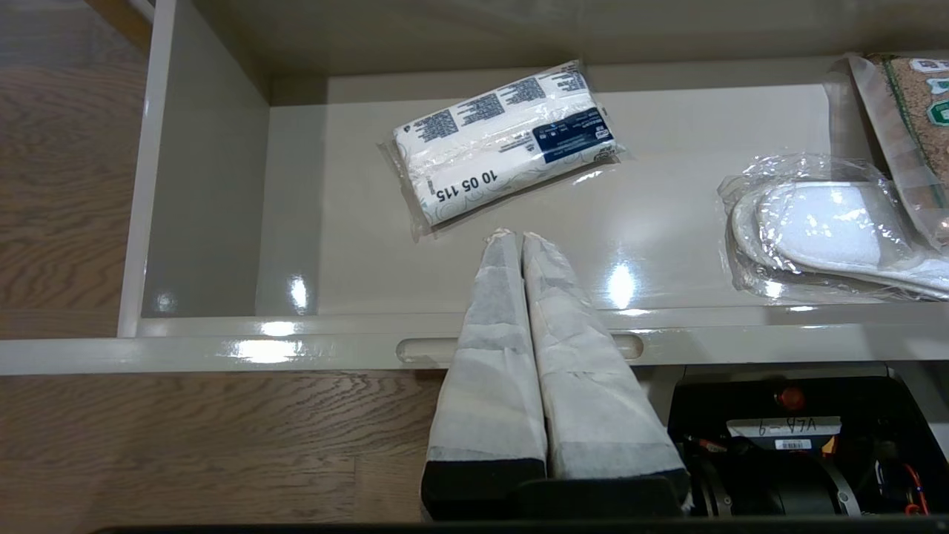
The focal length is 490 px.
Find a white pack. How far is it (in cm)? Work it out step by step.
Location: (504, 141)
Edge pixels: (480, 94), (518, 192)
Span in pixels = √((518 − 480)² + (192 − 94)²) = 105 px
Actual span ≈ 10.0 cm
Depth = focal length × actual span ÷ span in pixels = 490 × 10.0 ÷ 105 = 46.7 cm
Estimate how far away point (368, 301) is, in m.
0.453
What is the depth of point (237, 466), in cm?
81.2
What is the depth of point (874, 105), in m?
0.444
